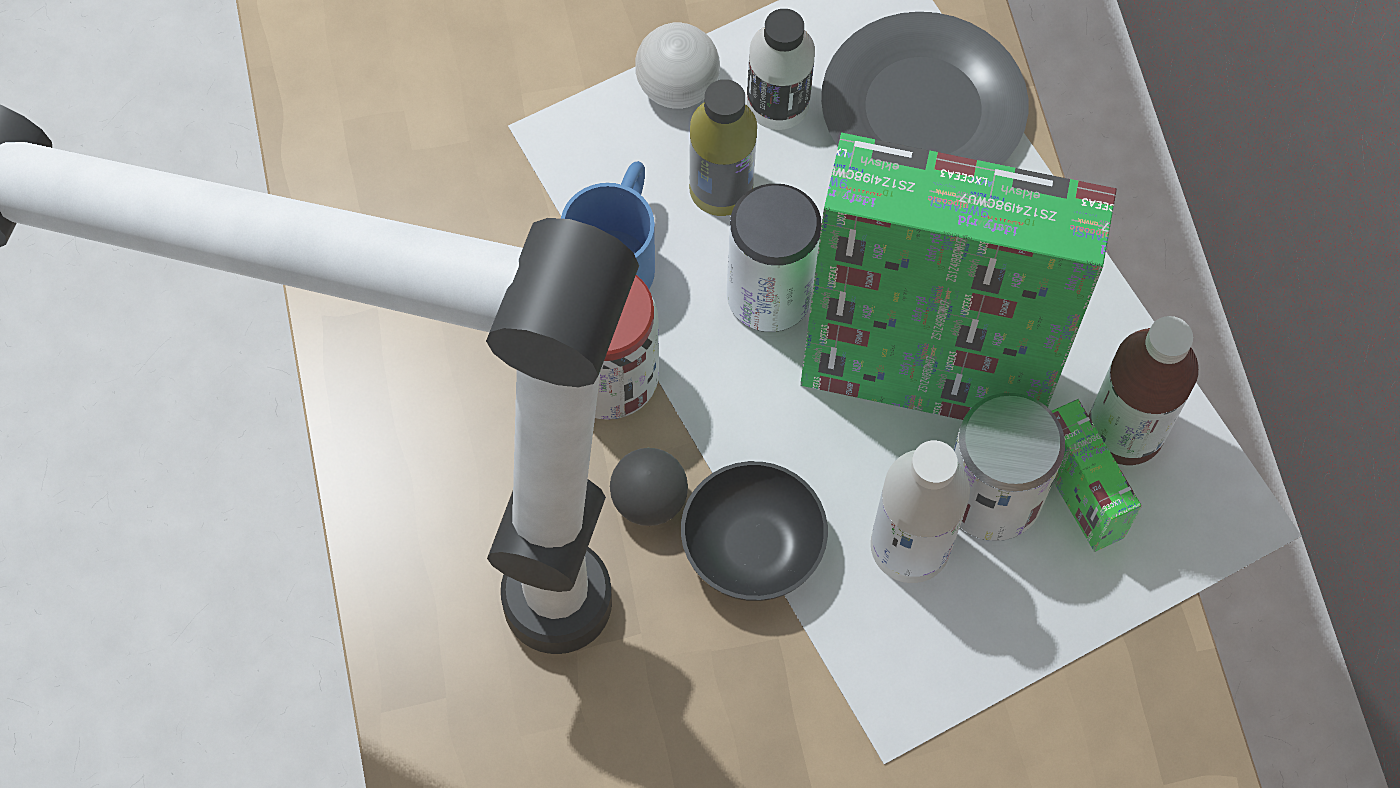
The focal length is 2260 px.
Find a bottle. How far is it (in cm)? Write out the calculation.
Location: (722, 148)
Opposite edges: (690, 146), (755, 148)
Apparent size = √((755 - 690)² + (148 - 146)²) = 65 px
True size ≈ 4.8 cm
Distance from the camera = focal length · true size / apparent size = 2260 · 4.8 / 65 = 166.9 cm
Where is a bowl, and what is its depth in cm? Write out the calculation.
Location: (754, 530)
Opposite edges: (681, 531), (827, 531)
Apparent size = 827 - 681 = 146 px
True size ≈ 10.5 cm
Distance from the camera = focal length · true size / apparent size = 2260 · 10.5 / 146 = 162.5 cm
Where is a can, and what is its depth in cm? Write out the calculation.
Location: (1008, 463)
Opposite edges: (954, 446), (1050, 487)
Apparent size = √((1050 - 954)² + (487 - 446)²) = 104 px
True size ≈ 7.2 cm
Distance from the camera = focal length · true size / apparent size = 2260 · 7.2 / 104 = 156.5 cm
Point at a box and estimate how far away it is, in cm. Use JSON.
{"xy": [1093, 481], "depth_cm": 160.1}
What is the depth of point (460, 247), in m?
1.161
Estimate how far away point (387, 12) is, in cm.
183.0
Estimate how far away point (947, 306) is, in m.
1.527
